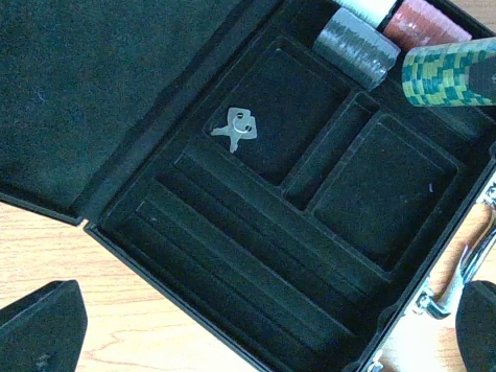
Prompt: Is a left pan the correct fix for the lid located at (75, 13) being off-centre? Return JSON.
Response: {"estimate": "yes"}

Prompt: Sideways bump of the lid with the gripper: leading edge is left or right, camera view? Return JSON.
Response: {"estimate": "left"}

